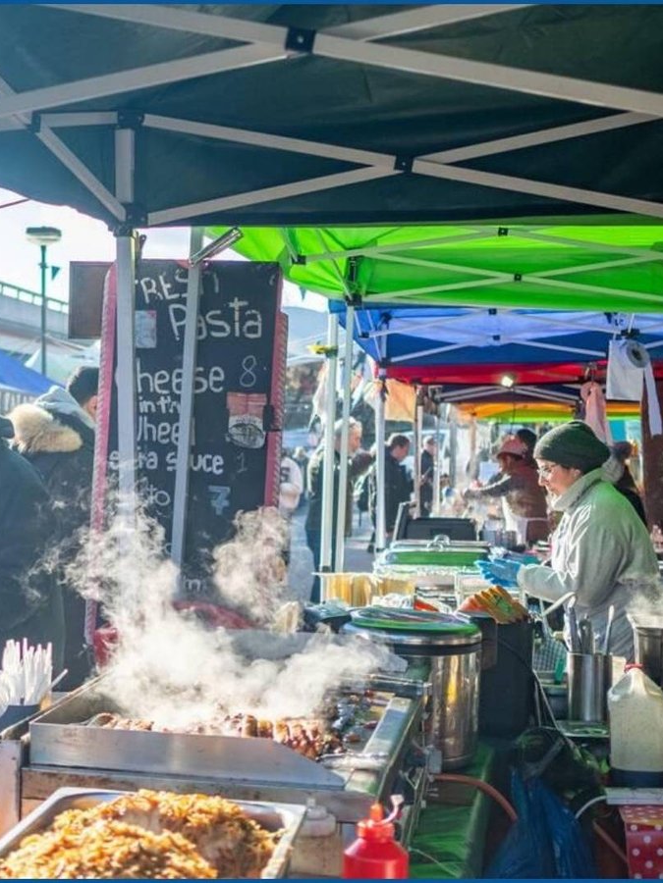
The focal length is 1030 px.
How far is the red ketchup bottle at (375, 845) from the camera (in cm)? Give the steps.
Edges: (377, 802), (377, 879)
Physical size ≈ 11.7 cm
Apparent size = 879 − 802 = 77 px
Distance from the camera = focal length × physical size / apparent size = 1030 × 11.7 / 77 = 156.5 cm
